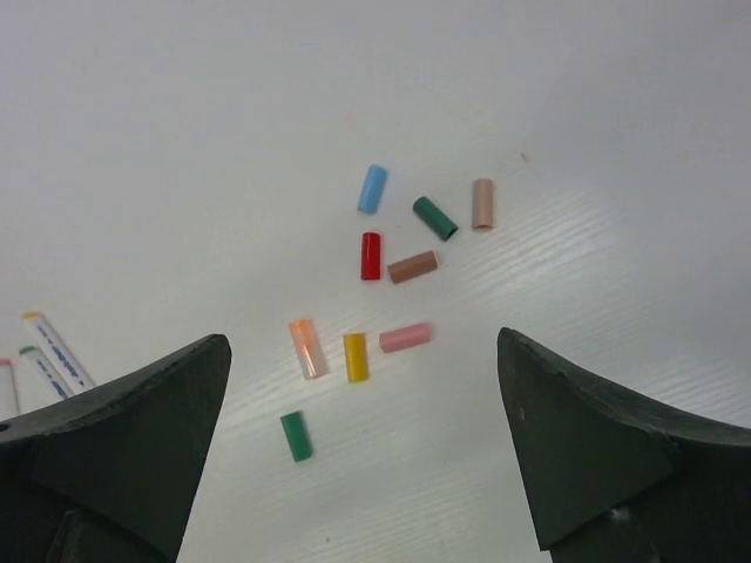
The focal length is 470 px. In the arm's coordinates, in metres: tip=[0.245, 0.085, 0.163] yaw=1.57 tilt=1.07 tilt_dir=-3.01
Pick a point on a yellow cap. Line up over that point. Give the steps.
Yellow cap: pixel (356, 351)
Spot straight below the gripper: (426, 355)
Gap right in the picture ≈ -0.044 m
Gap up in the picture ≈ 0.004 m
Picture right, in the arm's axes = (cos(yaw), sin(yaw)) = (cos(1.57), sin(1.57)) = (0.001, 1.000)
Picture up, in the arm's axes = (-sin(yaw), cos(yaw)) = (-1.000, 0.001)
Move = gap right × picture right + gap up × picture up = -0.044 × (0.001, 1.000) + 0.004 × (-1.000, 0.001) = (-0.004, -0.044) m
Target = tip + move = (0.245, 0.085) + (-0.004, -0.044) = (0.241, 0.041) m
Distance to move = √((-0.004)² + (-0.044)²) = 0.044 m
Lined up already (within 0.02 m)? 0.044 ≥ 0.02, so no
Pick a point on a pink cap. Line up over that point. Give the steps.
Pink cap: pixel (415, 334)
Spot straight below the gripper: (426, 355)
Gap right in the picture ≈ -0.005 m
Gap up in the picture ≈ 0.013 m
Picture right, in the arm's axes = (cos(yaw), sin(yaw)) = (cos(1.57), sin(1.57)) = (0.001, 1.000)
Picture up, in the arm's axes = (-sin(yaw), cos(yaw)) = (-1.000, 0.001)
Move = gap right × picture right + gap up × picture up = -0.005 × (0.001, 1.000) + 0.013 × (-1.000, 0.001) = (-0.013, -0.005) m
Target = tip + move = (0.245, 0.085) + (-0.013, -0.005) = (0.232, 0.080) m
Distance to move = √((-0.013)² + (-0.005)²) = 0.014 m
Lined up already (within 0.02 m)? 0.014 < 0.02, so yes
